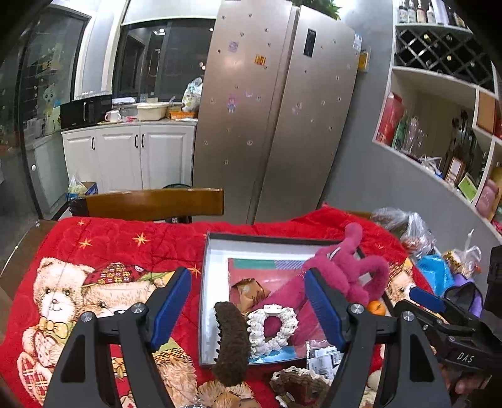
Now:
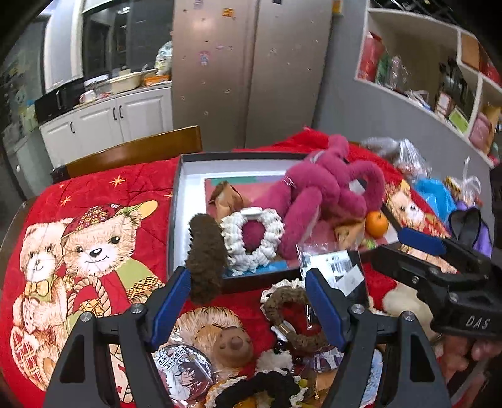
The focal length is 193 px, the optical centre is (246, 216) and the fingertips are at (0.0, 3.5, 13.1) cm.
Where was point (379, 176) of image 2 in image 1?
[385, 270]
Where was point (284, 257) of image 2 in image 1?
[293, 344]
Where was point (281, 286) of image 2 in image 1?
[290, 371]
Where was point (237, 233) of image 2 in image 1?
[261, 331]
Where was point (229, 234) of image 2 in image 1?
[254, 331]
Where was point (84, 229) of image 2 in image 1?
[106, 284]
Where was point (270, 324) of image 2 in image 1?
[276, 394]
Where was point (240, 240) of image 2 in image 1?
[262, 336]
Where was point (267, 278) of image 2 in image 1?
[279, 365]
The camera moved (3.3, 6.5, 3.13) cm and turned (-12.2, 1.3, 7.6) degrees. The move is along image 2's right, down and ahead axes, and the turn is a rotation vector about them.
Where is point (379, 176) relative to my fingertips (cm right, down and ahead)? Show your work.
In image 1: (385, 270)
Lens distortion: too large to triangulate
Estimated depth ≈ 23.7 cm
Right of the camera ≈ 20.1 cm
Down from the camera ≈ -6.0 cm
From the fingertips = (right, down, depth) - fingertips = (20.1, -6.0, 23.7) - (0.0, 3.5, 13.1) = (20.1, -9.5, 10.6) cm
Would the fingertips close on that exact spot? no
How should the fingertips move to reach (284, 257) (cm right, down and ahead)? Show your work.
In image 1: (293, 344)
Lens distortion: too large to triangulate
Estimated depth ≈ 20.4 cm
Right of the camera ≈ 4.1 cm
Down from the camera ≈ 4.5 cm
From the fingertips = (right, down, depth) - fingertips = (4.1, 4.5, 20.4) - (0.0, 3.5, 13.1) = (4.1, 1.0, 7.3) cm
Would the fingertips close on that exact spot? no
